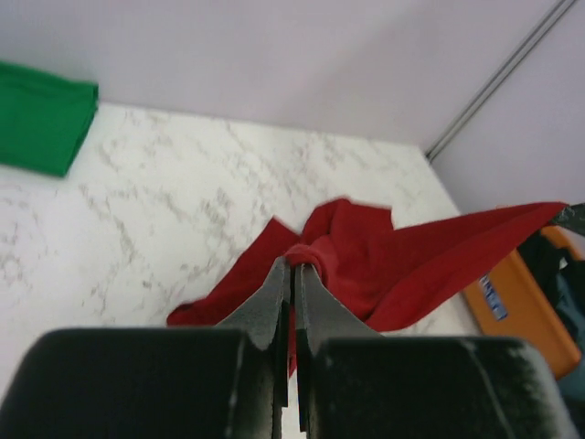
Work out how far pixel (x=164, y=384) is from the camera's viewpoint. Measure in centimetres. 3.1 cm.
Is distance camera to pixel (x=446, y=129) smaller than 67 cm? No.
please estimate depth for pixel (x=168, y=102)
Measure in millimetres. 778 mm.
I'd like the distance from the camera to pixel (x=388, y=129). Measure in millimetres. 1031 mm.
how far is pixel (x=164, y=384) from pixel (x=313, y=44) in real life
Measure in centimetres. 82.1 cm.
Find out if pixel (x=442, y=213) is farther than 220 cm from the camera No.
